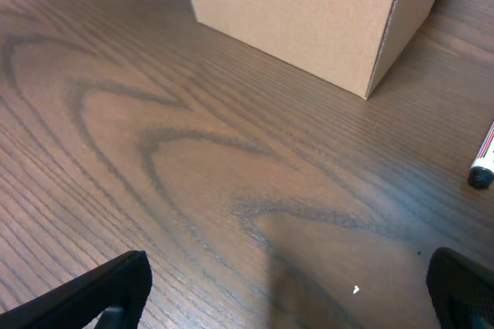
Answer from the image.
The marker at 484,173 lies roughly 16.4 cm from the fingertips.
The box at 339,37 is positioned to the gripper's right.
Measured along the approach axis, the fingertips are short of the box at 339,37 by 15.5 cm.
In gripper coordinates, the vertical delta from the gripper's pointing axis to the box at 339,37 is 6.5 cm up.
